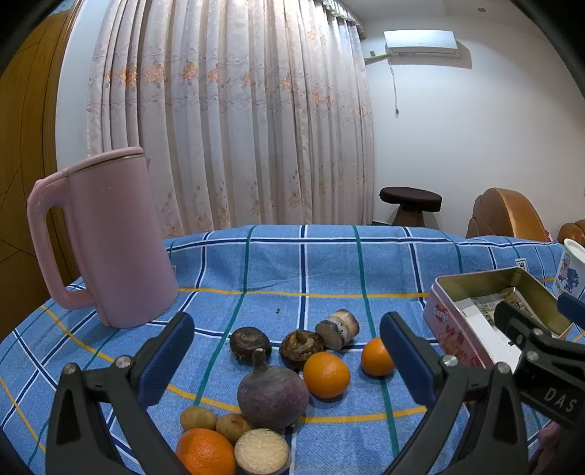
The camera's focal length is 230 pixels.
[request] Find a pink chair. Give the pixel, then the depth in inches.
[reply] I can't spot any pink chair.
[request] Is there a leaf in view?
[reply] no
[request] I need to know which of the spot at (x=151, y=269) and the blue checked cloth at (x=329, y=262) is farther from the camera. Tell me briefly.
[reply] That's the blue checked cloth at (x=329, y=262).
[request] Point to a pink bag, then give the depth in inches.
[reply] This image doesn't seem to have a pink bag in it.
